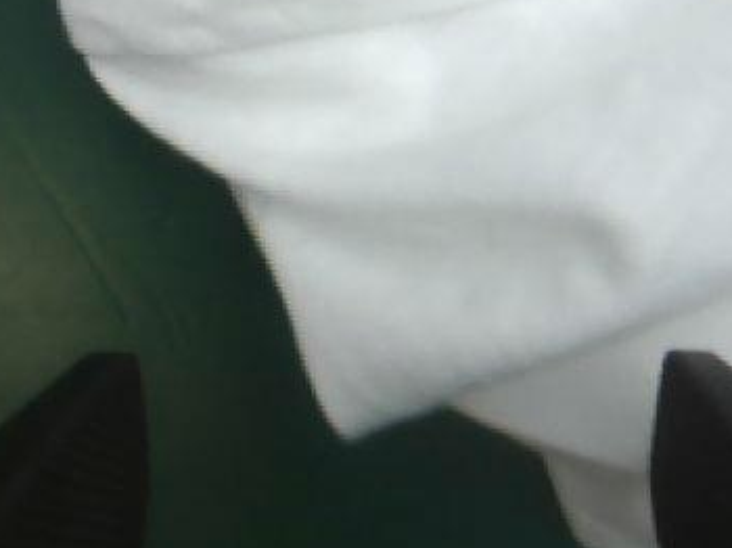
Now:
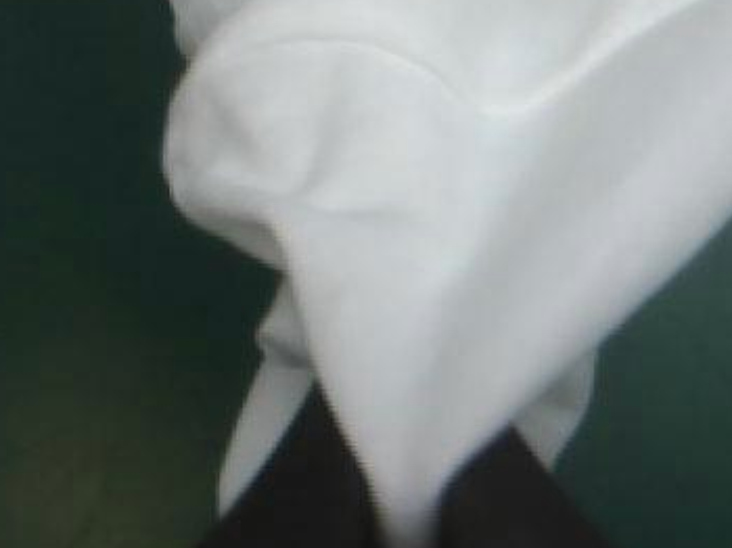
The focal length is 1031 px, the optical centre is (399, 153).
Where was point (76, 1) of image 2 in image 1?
out of view
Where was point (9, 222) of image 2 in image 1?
out of view
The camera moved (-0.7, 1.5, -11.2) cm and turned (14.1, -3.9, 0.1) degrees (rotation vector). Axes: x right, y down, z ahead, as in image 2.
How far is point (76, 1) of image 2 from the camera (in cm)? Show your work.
Same point in image 1: out of view, so can't triangulate
Depth ≈ 26.0 cm
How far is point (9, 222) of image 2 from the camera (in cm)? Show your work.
Same point in image 1: out of view, so can't triangulate
Depth ≈ 26.3 cm
